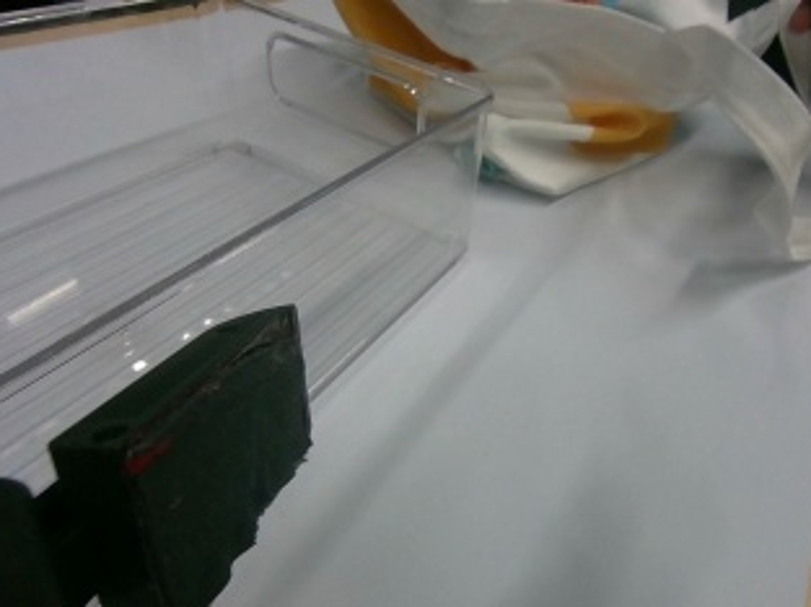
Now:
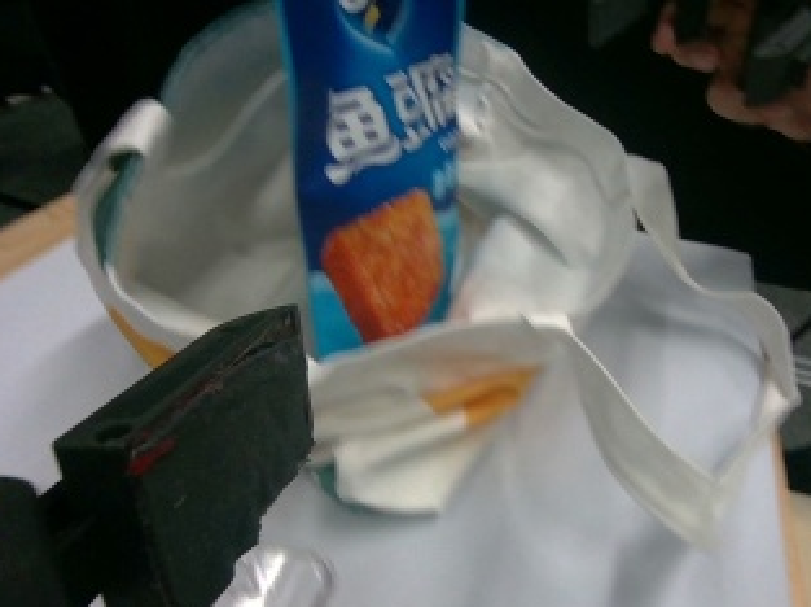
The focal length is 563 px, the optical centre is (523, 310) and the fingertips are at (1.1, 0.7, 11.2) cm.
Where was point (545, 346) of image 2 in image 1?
[679, 94]
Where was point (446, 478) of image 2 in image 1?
[565, 175]
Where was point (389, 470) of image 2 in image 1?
[522, 147]
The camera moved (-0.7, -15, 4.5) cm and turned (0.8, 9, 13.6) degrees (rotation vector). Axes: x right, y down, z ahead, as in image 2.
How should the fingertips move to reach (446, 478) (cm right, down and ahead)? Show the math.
Match in image 1: (565, 175)
Lens distortion: small
Without the rotation = (565, 175) rotated by (-0.8, -9, -13.6) degrees = (445, 187)
Disparity in y = 187 − 478 = -291 px
Pixels from centre = 187 − 310 = -123 px
Depth = (focal length × move down − pixels from centre × move ahead) / disparity = (563 × (-15) − (-123) × 4.5) / (-291) = (-8445 − (-553.5)) / (-291) = -7891.5 / (-291) = 27.1 cm
Right of the camera = (x − centre x) × depth / focal length = (446 − 523) × 27.1 / 563 = -3.7 cm
Down from the camera = (y − centre y) × depth / focal length = (478 − 310) × 27.1 / 563 = 8.1 cm
From the fingertips = (right, down, depth) − fingertips = (-3.7, 8.1, 27.1) − (1.1, 0.7, 11.2) = (-4.8, 7.4, 15.9) cm
Between the fingers? no
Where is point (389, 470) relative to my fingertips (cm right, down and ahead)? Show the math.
Match in image 1: (522, 147)
Lens distortion: small
Without the rotation = (522, 147) rotated by (-0.8, -9, -13.6) degrees = (396, 168)
Disparity in y = 168 − 470 = -302 px
Pixels from centre = 168 − 310 = -142 px
Depth = (focal length × move down − pixels from centre × move ahead) / disparity = (563 × (-15) − (-142) × 4.5) / (-302) = (-8445 − (-639)) / (-302) = -7806 / (-302) = 25.8 cm
Right of the camera = (x − centre x) × depth / focal length = (389 − 523) × 25.8 / 563 = -6.1 cm
Down from the camera = (y − centre y) × depth / focal length = (470 − 310) × 25.8 / 563 = 7.3 cm
From the fingertips = (right, down, depth) − fingertips = (-6.1, 7.3, 25.8) − (1.1, 0.7, 11.2) = (-7.2, 6.6, 14.6) cm
Between the fingers? no
